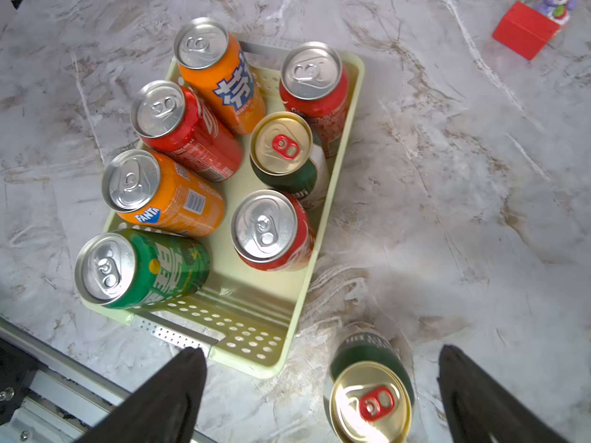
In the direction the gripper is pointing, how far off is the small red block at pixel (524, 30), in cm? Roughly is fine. 31
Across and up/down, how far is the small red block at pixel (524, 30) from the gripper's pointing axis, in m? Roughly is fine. right by 0.24 and up by 0.13
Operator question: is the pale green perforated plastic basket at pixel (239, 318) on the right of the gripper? no
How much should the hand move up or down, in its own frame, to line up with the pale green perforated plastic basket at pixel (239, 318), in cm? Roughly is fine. down by 15
